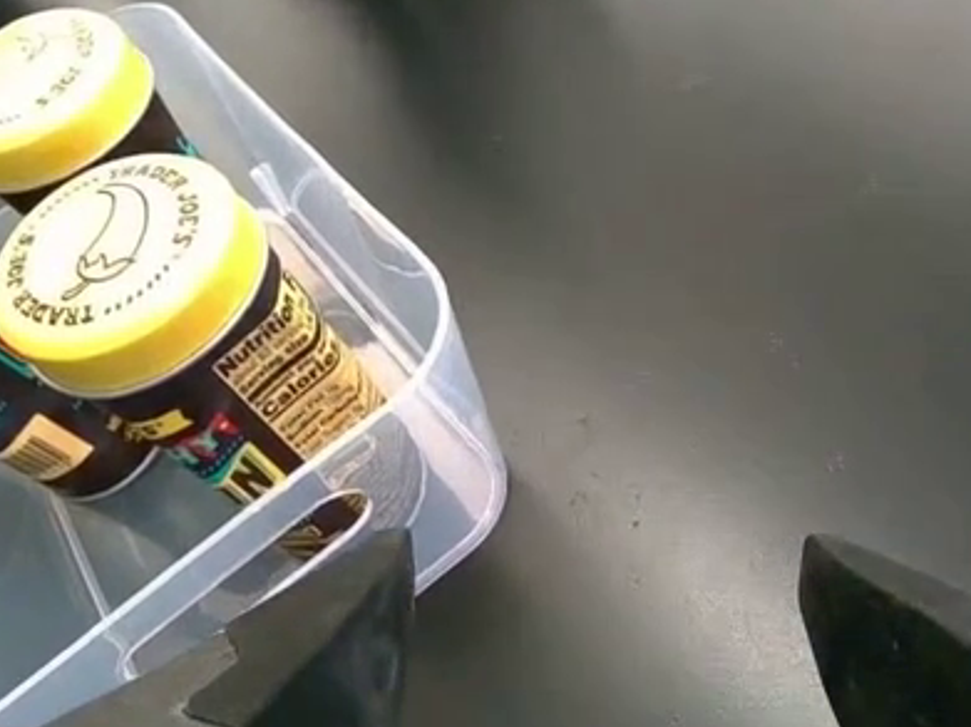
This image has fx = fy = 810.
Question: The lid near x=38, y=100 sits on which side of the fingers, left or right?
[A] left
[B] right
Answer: [A] left

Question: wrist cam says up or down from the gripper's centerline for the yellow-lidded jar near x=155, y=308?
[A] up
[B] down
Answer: [A] up

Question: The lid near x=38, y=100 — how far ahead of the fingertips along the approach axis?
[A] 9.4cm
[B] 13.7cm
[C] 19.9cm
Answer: [A] 9.4cm

